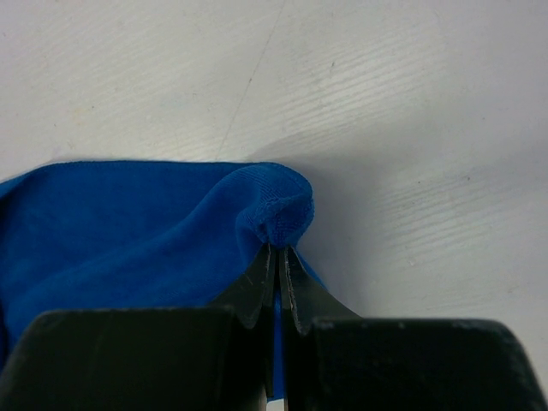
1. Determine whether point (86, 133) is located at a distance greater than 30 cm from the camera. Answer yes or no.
no
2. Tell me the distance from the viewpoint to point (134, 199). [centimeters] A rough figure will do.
23
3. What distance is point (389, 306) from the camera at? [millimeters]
211
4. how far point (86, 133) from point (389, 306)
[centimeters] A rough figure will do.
23
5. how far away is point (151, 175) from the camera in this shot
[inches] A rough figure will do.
9
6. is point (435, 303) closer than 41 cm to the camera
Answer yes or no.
yes
